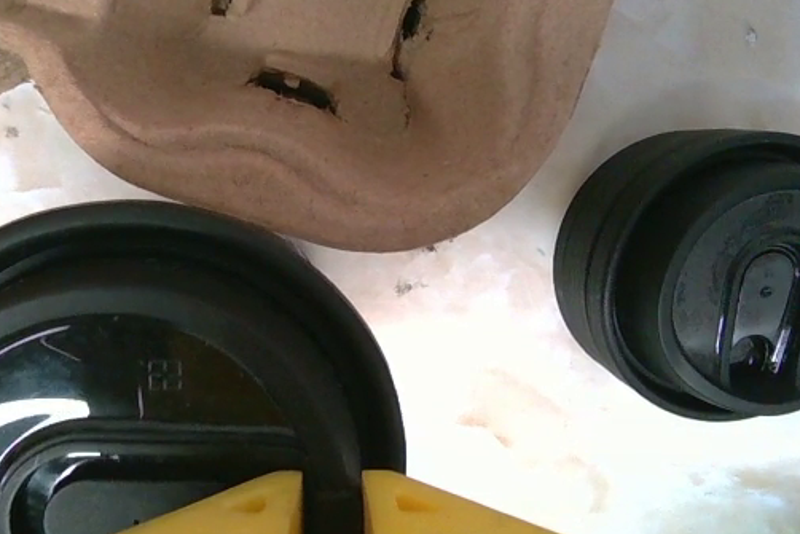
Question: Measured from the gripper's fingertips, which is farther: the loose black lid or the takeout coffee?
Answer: the loose black lid

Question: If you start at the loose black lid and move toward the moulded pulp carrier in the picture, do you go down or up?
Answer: up

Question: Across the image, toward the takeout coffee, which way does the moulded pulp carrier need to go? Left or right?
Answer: left

